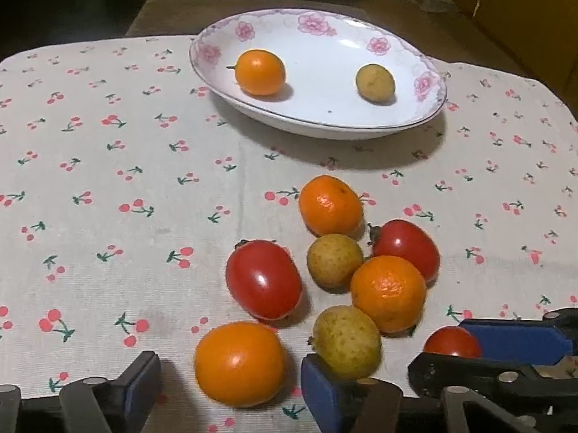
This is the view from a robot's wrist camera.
Width of the orange near x=239, y=359 please. My estimate is 3.3cm.
If I drew a straight line from the orange near x=239, y=359 to the white floral plate near x=322, y=47, how long would it be? Looks like 29.2cm.
